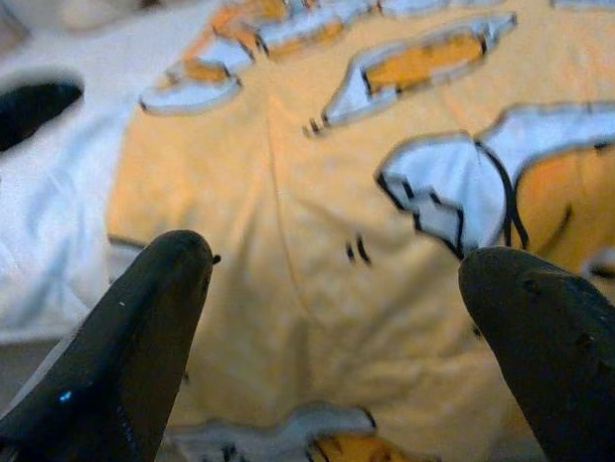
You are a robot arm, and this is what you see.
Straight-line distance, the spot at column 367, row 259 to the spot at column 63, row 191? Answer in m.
0.352 metres
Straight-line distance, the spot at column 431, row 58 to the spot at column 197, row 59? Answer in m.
0.377 metres
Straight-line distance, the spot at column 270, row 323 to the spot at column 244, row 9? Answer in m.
0.750 metres
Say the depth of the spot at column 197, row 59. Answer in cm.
63.7 centimetres
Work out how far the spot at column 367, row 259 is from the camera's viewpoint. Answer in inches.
12.3 inches
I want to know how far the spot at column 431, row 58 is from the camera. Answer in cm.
44.6 centimetres
